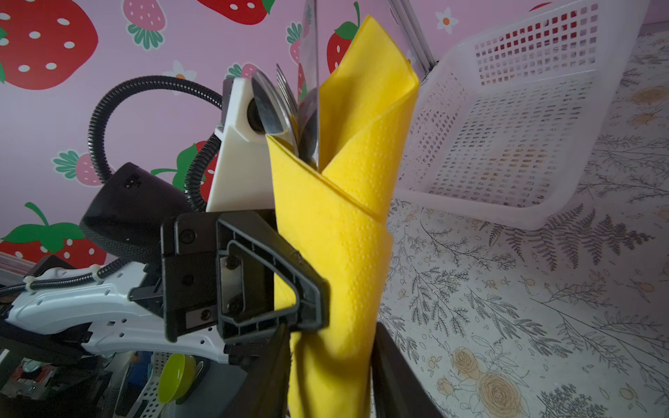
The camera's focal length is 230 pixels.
Say the depth of the utensils @ (282, 109).
Options: 2 inches | 4 inches | 3 inches | 6 inches

4 inches

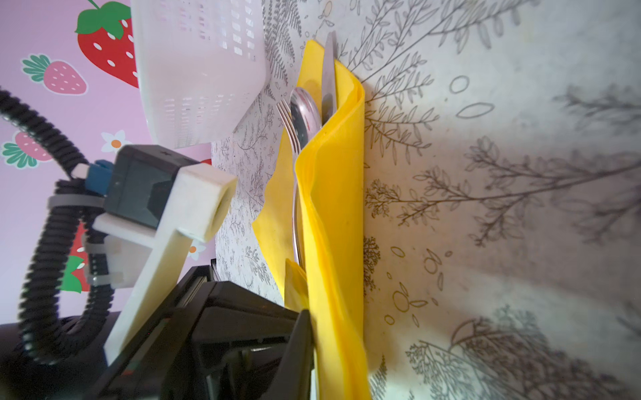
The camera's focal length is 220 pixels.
Say the depth of pixel (505, 130).
Options: 4 inches | 3 inches | 2 inches

3 inches

